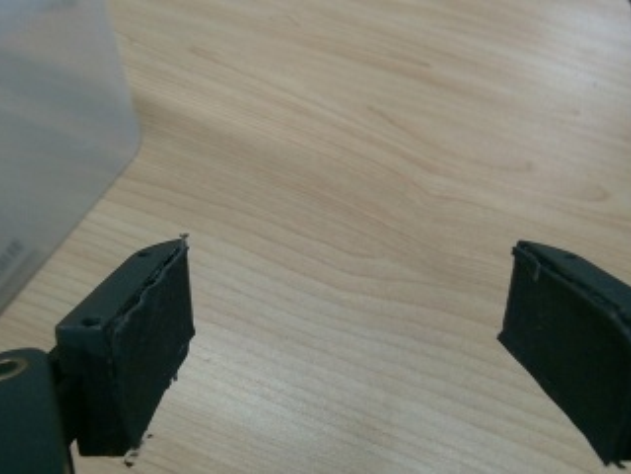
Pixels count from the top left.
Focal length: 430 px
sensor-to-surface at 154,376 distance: 8 centimetres.
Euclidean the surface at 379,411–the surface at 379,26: 26 centimetres.
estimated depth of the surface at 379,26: 31 centimetres.
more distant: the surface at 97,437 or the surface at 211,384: The surface at 211,384.
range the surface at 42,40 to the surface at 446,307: 19 centimetres.
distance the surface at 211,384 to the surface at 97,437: 10 centimetres.
